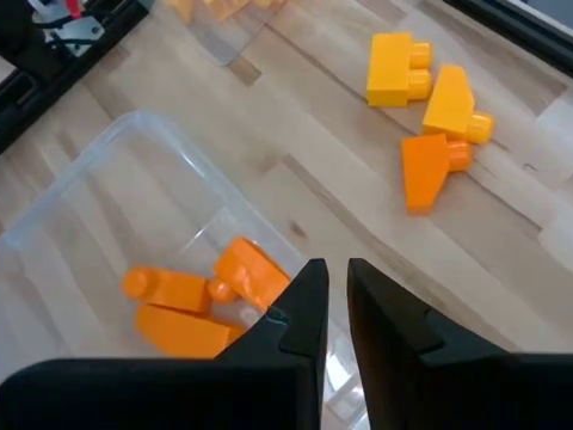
i need the depth for the surface at (406, 198)
No need to be exact.

35 centimetres.

The surface at (176, 78) or the surface at (542, 190): which one is farther away from the camera?

The surface at (176, 78).

How far would I have to move to get from the surface at (373, 299) to the surface at (406, 198) in a straight line? No need to be exact.

29 centimetres.

Depth reading at the surface at (84, 258)? No need to be exact.

44 centimetres.

At what distance from the camera does the surface at (59, 284) appear? No need to be exact.

44 centimetres.

Measured from the camera, is the surface at (235, 78) farther than the surface at (373, 299)?

Yes.

